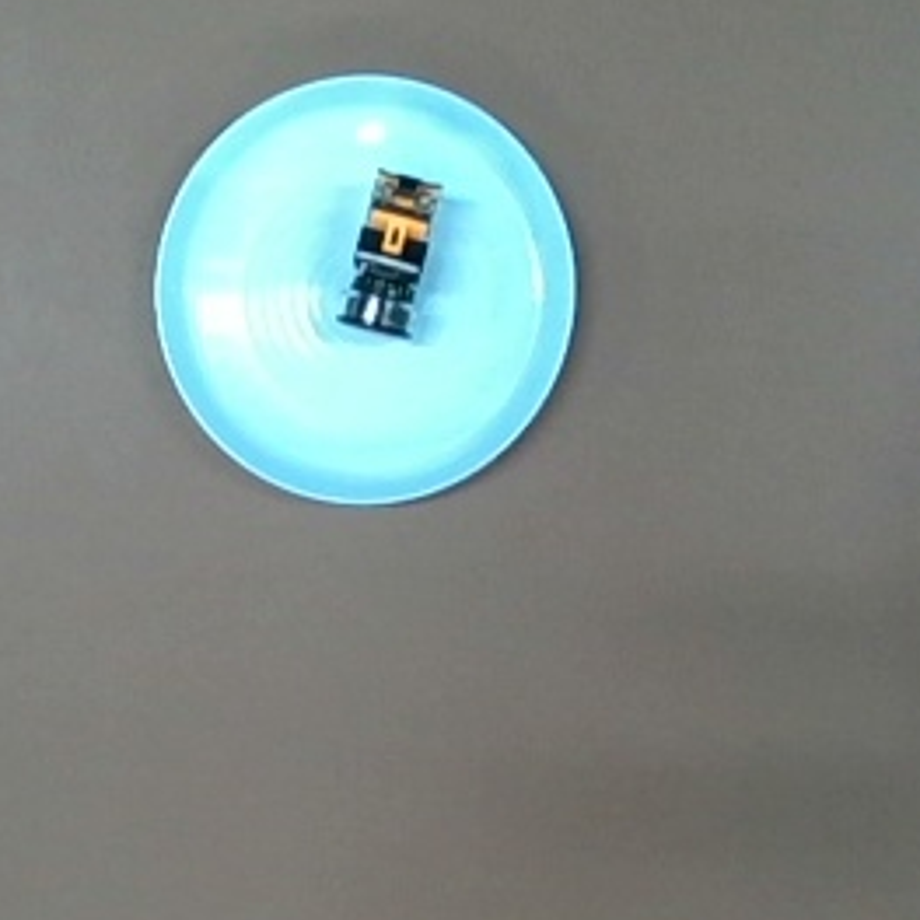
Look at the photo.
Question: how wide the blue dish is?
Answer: 185 millimetres

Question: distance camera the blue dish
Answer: 611 millimetres

